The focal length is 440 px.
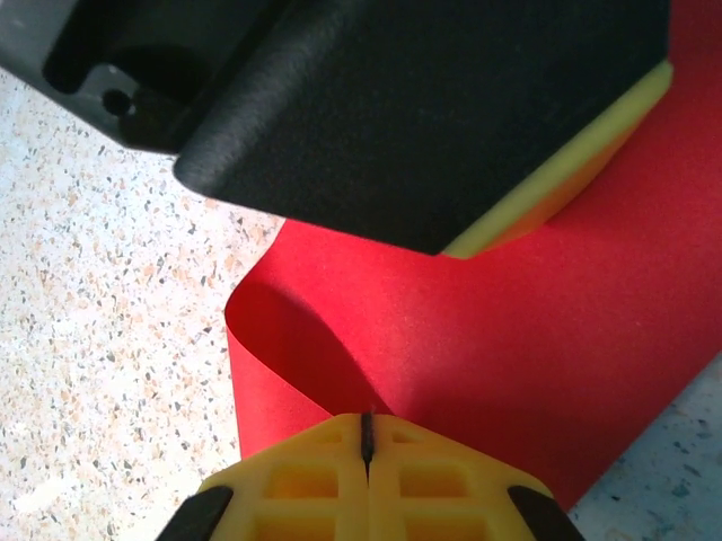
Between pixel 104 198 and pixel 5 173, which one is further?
pixel 5 173

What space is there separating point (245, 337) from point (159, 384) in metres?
0.04

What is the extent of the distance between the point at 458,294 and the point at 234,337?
6.6 centimetres

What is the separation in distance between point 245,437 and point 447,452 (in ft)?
0.25

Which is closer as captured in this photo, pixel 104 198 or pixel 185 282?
pixel 185 282

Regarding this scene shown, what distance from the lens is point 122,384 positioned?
0.506 feet

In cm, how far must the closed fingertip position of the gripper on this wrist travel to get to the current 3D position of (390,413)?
1.6

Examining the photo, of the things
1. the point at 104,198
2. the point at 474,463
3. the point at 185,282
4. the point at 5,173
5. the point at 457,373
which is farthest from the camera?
the point at 5,173

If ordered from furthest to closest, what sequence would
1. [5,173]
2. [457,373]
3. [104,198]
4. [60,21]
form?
[5,173] → [104,198] → [457,373] → [60,21]

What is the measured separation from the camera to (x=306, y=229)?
12.0 cm

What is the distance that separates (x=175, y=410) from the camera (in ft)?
0.46

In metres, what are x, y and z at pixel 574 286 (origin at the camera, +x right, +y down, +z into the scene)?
(0.043, 0.002, 0.090)

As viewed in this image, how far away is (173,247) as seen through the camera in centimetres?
14.5

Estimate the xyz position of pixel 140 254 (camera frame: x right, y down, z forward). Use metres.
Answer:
(-0.077, -0.007, 0.152)

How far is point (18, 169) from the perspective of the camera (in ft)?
0.63

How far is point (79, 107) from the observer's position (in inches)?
1.88

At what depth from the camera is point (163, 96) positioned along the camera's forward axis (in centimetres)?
4.9

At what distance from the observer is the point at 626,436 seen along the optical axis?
8.5 centimetres

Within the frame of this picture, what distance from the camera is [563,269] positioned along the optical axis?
0.299 feet

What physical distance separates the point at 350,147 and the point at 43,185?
0.19 meters

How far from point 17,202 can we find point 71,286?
5.6 cm

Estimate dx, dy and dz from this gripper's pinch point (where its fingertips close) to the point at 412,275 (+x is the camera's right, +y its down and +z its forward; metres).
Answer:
(0.010, -0.034, 0.013)

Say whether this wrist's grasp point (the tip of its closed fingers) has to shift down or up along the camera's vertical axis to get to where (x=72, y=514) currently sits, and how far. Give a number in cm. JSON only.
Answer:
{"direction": "down", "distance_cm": 5.6}

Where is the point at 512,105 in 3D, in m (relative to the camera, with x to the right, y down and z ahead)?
(0.017, -0.020, 0.050)

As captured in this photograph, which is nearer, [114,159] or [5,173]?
[114,159]

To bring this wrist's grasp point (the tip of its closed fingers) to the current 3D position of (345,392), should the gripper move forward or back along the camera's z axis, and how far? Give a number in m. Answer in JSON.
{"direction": "forward", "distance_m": 0.021}

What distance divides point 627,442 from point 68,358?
0.19 m
